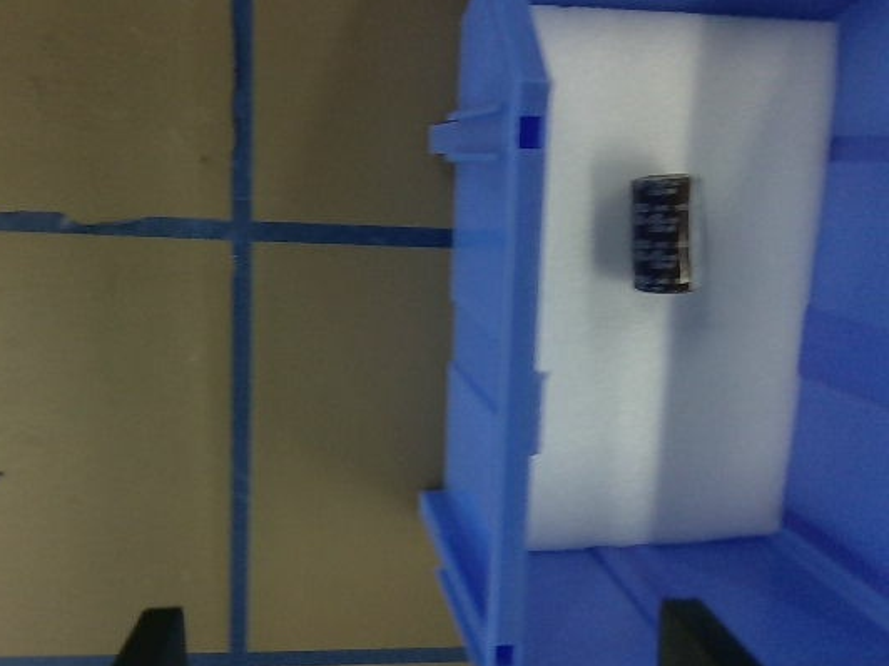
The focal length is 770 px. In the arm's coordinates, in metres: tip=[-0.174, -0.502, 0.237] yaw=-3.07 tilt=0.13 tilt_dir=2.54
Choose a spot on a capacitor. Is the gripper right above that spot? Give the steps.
Capacitor: pixel (660, 196)
Going straight down, the gripper lands at: (336, 368)
Offset right in the image ≈ 0.150 m
Offset up in the image ≈ 0.085 m
Image right, in the arm's axes = (cos(yaw), sin(yaw)) = (cos(-3.07), sin(-3.07)) = (-0.997, -0.072)
Image up, in the arm's axes = (-sin(yaw), cos(yaw)) = (0.072, -0.997)
Move = offset right × image right + offset up × image up = 0.150 × (-0.997, -0.072) + 0.085 × (0.072, -0.997) = (-0.143, -0.096) m
Target = tip + move = (-0.174, -0.502) + (-0.143, -0.096) = (-0.317, -0.598) m
Length of the move = √((-0.143)² + (-0.096)²) = 0.172 m
Lined up (within 0.02 m)? 0.172 ≥ 0.02, so no
